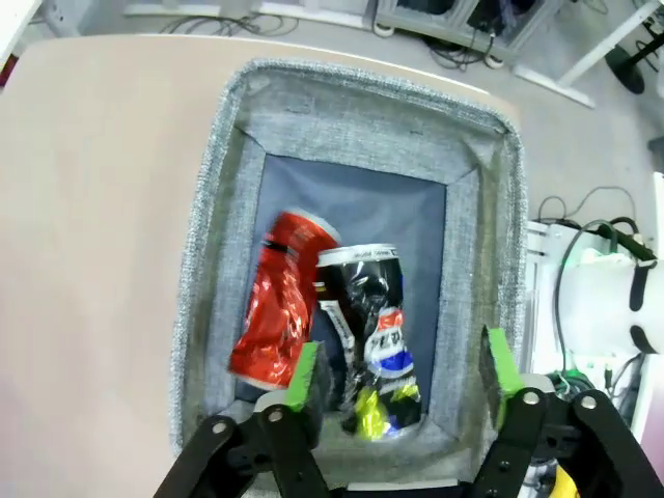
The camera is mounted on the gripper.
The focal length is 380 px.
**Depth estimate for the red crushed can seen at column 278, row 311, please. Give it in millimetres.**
Somewhere near 255 millimetres.

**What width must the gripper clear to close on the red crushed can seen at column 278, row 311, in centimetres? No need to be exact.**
Best guess: 5 centimetres.

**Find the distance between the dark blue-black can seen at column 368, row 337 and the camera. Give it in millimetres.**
Around 229 millimetres.

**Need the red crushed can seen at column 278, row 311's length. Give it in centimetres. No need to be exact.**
Around 12 centimetres, longest side.

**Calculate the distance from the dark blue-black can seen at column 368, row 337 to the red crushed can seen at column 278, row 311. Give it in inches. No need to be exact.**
It's about 3 inches.

